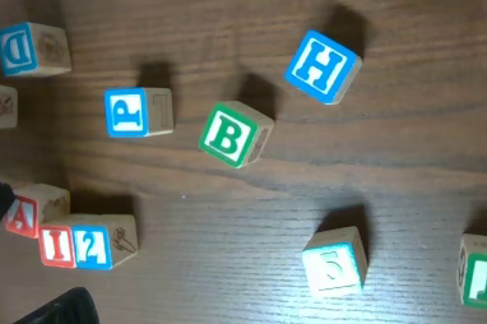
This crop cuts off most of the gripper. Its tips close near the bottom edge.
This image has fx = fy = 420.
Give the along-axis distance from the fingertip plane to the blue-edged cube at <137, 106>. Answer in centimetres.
17.1
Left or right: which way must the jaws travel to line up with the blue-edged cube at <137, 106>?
left
